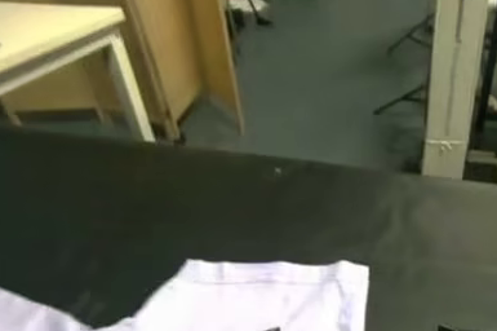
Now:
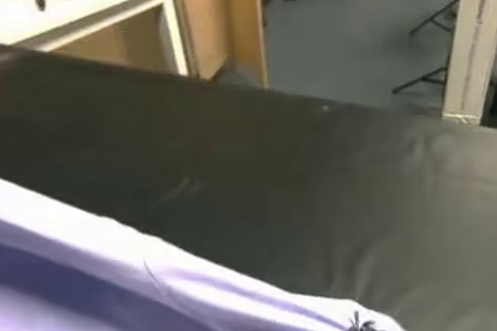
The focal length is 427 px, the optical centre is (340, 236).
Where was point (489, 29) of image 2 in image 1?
[469, 48]
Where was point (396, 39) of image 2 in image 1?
[374, 58]
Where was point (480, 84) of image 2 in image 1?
[464, 108]
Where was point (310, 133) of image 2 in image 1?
[255, 210]
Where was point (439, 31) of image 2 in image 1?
[417, 47]
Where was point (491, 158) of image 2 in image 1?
[489, 230]
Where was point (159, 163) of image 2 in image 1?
[53, 271]
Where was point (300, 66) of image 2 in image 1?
[276, 93]
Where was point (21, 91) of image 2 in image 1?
out of view
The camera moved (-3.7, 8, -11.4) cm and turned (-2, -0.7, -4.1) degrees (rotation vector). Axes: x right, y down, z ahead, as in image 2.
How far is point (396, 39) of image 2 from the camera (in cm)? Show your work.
In image 1: (374, 58)
Lens distortion: small
With the camera's turn undone = (374, 58) rotated by (2, 0.7, 4.1) degrees = (393, 43)
Disparity in y = 43 − 39 = 4 px, too small to triangulate
Depth ≈ 304.1 cm
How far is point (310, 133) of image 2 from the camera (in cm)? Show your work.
In image 1: (255, 210)
Lens distortion: small
With the camera's turn undone = (255, 210) rotated by (2, 0.7, 4.1) degrees = (263, 189)
Disparity in y = 189 − 133 = 56 px
Pixels from centre = 189 − 236 = -47 px
Depth = (focal length × move down − pixels from centre × move ahead) ÷ disparity = (427 × 8 − (-47) × (-11.4)) ÷ 56 = (3416 − 535.8) ÷ 56 = 2880.2 ÷ 56 = 51.4 cm
